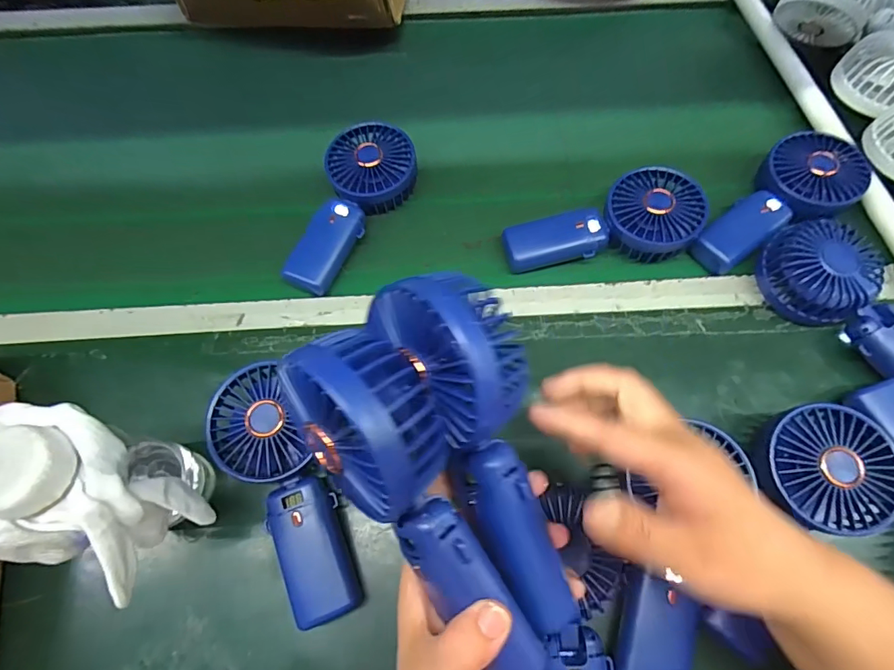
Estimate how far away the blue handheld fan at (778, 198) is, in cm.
45.0
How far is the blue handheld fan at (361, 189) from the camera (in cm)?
45.5
